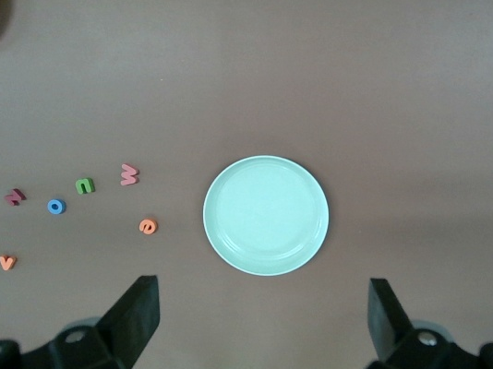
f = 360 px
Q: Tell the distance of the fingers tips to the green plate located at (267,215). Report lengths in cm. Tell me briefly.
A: From the end effector fingertips to the green plate located at (267,215) it is 42.2 centimeters.
